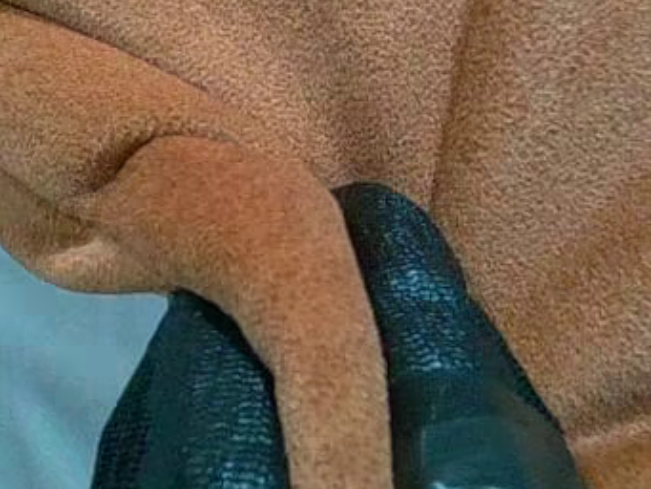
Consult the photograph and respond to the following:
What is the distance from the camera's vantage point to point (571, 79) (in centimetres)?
8.9

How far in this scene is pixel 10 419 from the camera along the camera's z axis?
0.326m

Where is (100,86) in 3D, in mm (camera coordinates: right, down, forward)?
(-24, -17, 80)

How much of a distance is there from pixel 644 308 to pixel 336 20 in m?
0.047

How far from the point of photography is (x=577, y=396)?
0.287 ft

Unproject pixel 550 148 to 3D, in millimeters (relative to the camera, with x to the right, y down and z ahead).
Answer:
(25, -11, 90)

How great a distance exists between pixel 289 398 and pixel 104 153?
0.034 meters

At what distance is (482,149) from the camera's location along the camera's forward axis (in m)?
0.091

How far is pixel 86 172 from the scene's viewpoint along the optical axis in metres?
0.078

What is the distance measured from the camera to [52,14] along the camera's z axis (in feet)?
0.287

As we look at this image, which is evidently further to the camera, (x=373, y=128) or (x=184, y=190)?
(x=373, y=128)

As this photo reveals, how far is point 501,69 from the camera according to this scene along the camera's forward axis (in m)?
0.090

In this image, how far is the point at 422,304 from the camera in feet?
0.214

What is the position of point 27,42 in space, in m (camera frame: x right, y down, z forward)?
(-0.034, -0.023, 0.085)

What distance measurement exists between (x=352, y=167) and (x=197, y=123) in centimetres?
2.1

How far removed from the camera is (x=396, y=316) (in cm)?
6.4

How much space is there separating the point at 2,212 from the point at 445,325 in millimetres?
56

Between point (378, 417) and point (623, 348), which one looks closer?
point (378, 417)

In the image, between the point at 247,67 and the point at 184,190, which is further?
the point at 247,67

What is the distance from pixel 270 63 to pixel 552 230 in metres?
0.038
